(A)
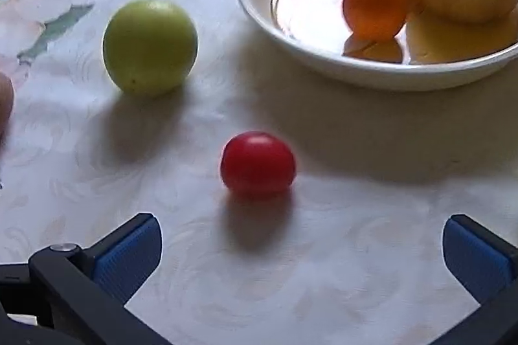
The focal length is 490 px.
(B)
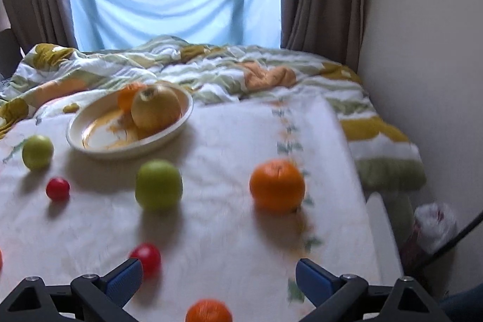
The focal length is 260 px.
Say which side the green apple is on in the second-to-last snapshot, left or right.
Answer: Left.
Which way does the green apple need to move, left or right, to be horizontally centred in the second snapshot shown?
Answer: Right.
